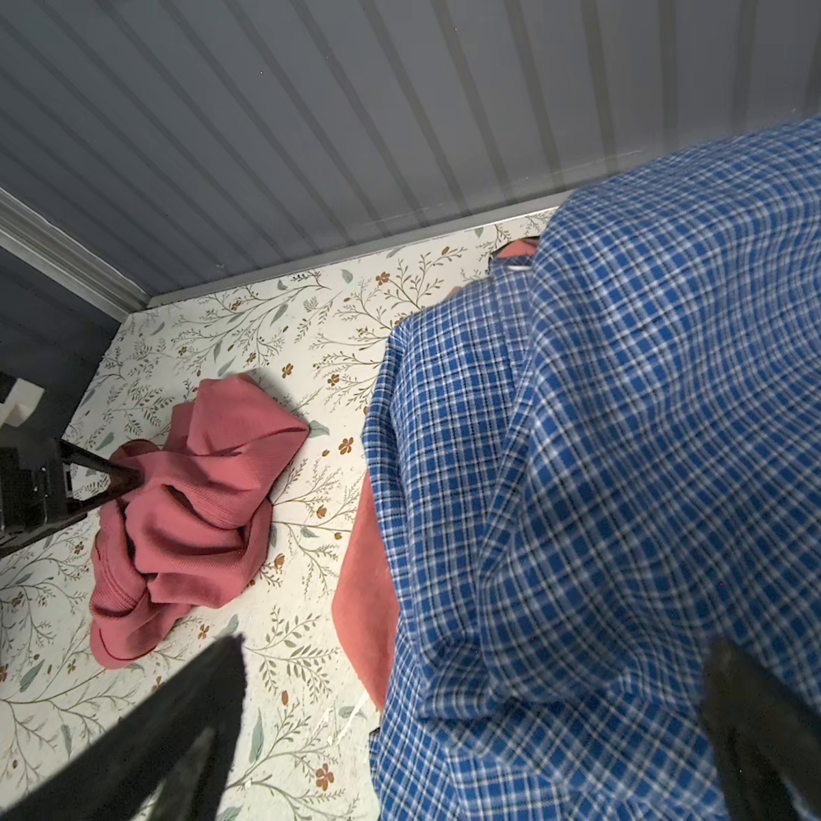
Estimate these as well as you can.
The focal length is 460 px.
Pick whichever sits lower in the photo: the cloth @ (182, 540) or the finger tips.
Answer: the finger tips
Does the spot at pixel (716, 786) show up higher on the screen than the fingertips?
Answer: no
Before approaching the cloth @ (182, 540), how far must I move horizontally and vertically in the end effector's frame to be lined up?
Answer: left 25.7 cm, then down 19.7 cm
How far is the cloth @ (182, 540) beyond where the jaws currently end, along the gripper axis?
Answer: approximately 25.1 cm
